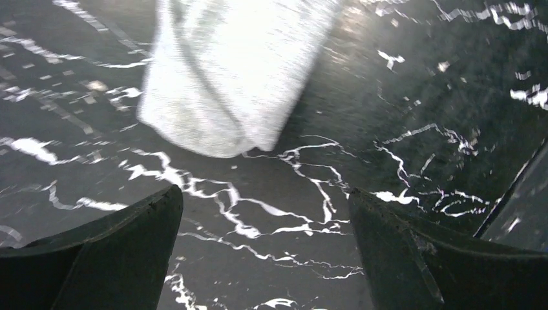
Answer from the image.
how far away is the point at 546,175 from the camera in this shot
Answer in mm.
211
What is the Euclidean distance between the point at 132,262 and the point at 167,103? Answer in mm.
91
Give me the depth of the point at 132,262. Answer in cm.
9.5
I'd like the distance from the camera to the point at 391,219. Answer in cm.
9.9
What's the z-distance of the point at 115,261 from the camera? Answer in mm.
84
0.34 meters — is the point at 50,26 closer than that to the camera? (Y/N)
Y
